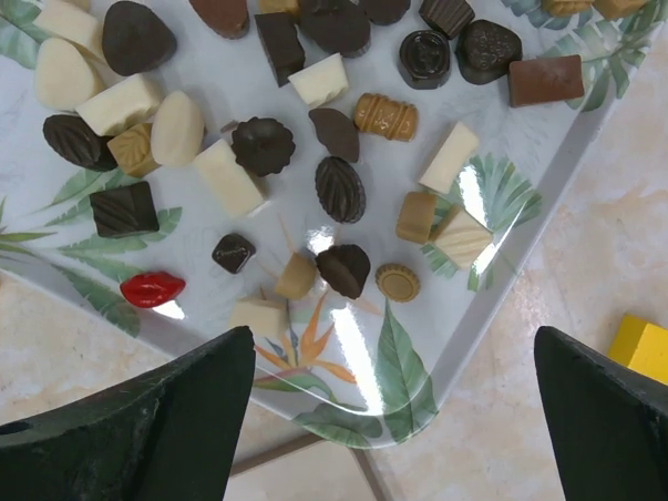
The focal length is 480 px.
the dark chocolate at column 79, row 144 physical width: 2 centimeters.
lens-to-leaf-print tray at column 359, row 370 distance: 27 centimeters.
